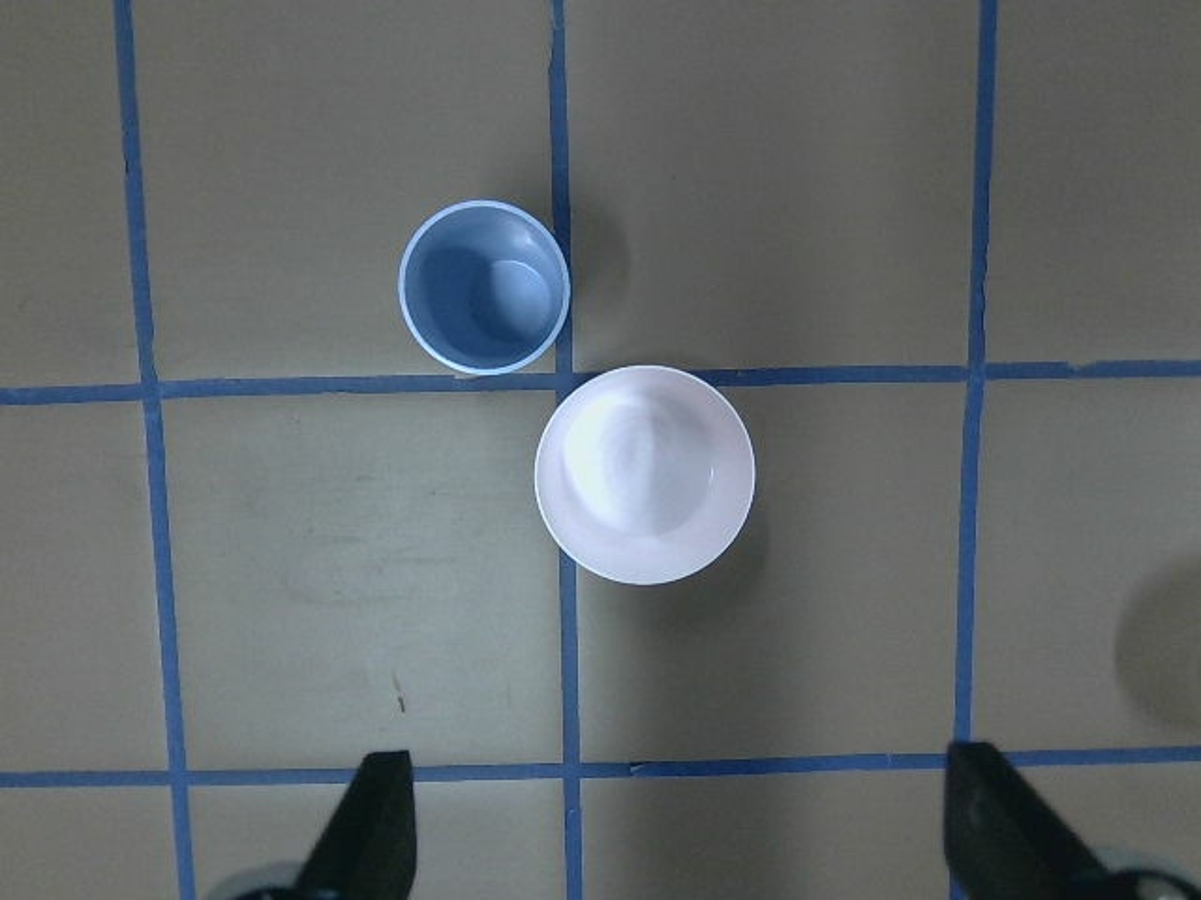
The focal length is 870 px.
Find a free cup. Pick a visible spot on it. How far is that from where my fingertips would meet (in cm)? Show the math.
Where the fingertips would meet: pixel (673, 765), depth ≈ 16.0 cm
Free cup: pixel (481, 285), depth ≈ 50.2 cm
Ahead = object depth - fingertip depth = 50.2 - 16.0 = 34.2 cm
Right of the fingertips ≈ -8.4 cm
Down from the fingertips ≈ -15.4 cm
Total distance = √(ahead² + right² + down²) = √(34.2² + (-8.4)² + (-15.4)²) = 38.4 cm
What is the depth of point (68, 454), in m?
0.510
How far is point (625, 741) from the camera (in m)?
0.533
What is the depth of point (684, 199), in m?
0.498
